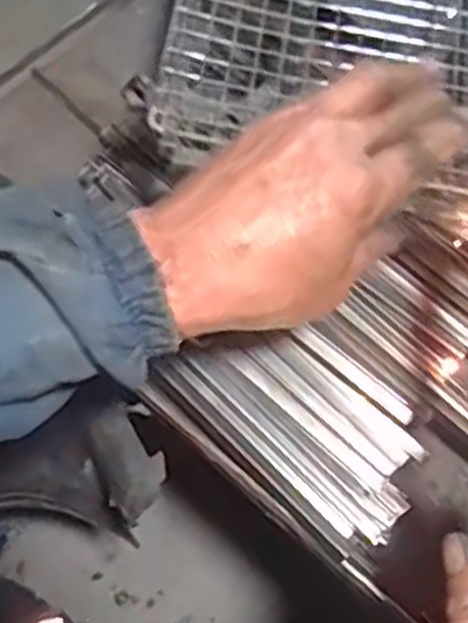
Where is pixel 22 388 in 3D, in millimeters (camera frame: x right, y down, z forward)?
(-84, 31, 321)

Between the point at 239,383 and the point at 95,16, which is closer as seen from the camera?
the point at 239,383

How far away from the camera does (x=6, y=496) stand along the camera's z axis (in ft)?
1.901

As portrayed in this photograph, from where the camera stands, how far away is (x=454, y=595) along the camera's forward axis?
1.031 ft

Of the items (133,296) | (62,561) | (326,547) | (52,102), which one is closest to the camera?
(133,296)

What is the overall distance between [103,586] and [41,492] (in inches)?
10.41

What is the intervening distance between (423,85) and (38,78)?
301 mm

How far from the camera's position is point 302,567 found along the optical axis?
941 mm

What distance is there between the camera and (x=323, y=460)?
1.457 feet

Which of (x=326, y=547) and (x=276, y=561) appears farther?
(x=276, y=561)

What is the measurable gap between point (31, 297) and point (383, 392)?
0.224 m

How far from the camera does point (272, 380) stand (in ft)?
1.491

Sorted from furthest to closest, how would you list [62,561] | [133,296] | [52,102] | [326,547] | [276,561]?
[276,561], [62,561], [52,102], [326,547], [133,296]

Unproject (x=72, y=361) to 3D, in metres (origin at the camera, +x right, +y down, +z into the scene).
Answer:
(-0.064, 0.020, 0.323)

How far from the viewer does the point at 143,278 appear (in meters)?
0.319

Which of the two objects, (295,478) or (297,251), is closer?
(297,251)

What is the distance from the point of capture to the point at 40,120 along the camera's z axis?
57.5 centimetres

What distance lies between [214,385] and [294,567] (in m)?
0.567

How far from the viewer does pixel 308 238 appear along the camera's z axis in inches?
12.89

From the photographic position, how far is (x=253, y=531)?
99.0 cm

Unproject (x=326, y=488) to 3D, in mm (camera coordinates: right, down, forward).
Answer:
(51, 99, 439)

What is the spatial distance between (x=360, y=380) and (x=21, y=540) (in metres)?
0.505
